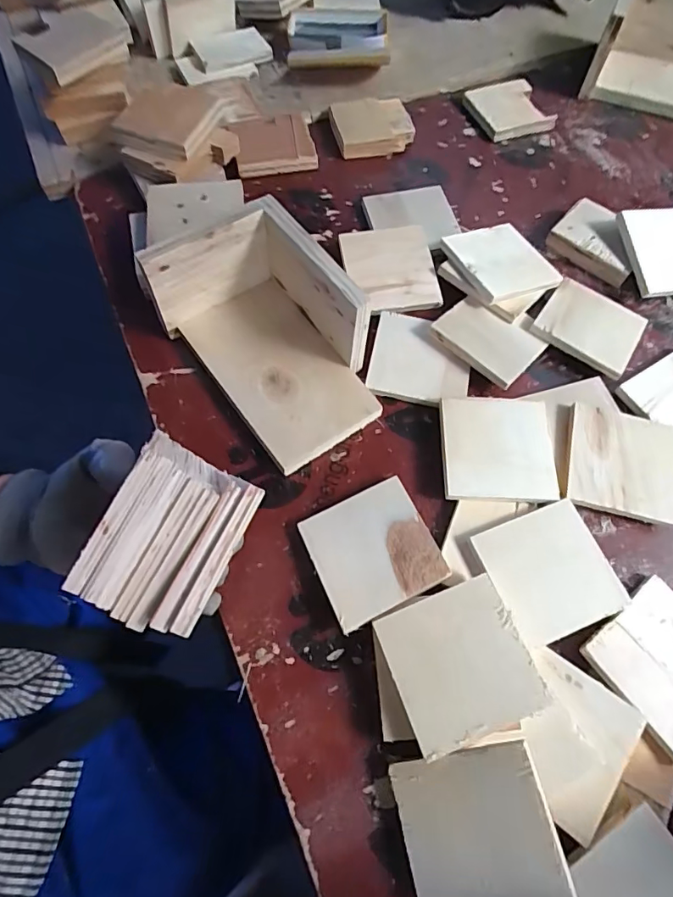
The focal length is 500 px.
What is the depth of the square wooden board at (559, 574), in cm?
38.2
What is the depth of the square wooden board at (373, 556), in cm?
38.1
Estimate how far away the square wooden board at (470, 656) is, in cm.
33.6
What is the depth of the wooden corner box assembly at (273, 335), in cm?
42.2
